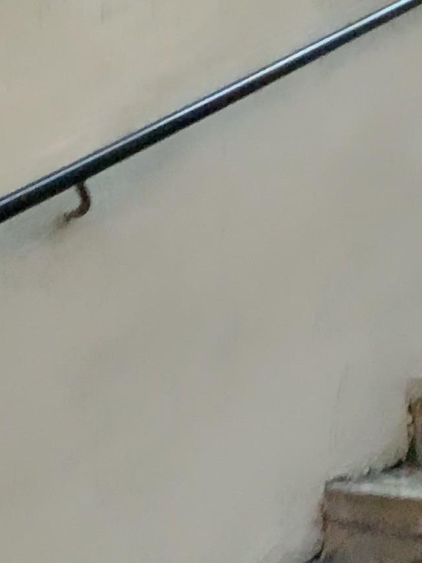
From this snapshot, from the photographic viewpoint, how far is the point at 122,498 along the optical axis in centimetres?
177

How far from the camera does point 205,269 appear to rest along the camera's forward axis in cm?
196

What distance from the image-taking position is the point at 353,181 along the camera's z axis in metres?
2.28

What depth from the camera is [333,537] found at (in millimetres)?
2061

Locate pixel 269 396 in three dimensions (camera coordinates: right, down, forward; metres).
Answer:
(0.12, 0.23, 2.05)

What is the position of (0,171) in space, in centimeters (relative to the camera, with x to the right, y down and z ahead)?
(-33, -18, 166)

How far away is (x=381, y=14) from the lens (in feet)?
7.92

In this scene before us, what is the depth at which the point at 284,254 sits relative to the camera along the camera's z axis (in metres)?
2.12

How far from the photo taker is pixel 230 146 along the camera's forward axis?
2.04 meters

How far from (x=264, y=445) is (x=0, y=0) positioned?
96 centimetres

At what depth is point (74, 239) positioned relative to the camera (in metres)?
1.75

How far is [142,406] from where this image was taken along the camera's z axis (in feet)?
5.99

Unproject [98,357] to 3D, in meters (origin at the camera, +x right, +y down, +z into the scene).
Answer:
(-0.19, 0.13, 1.77)
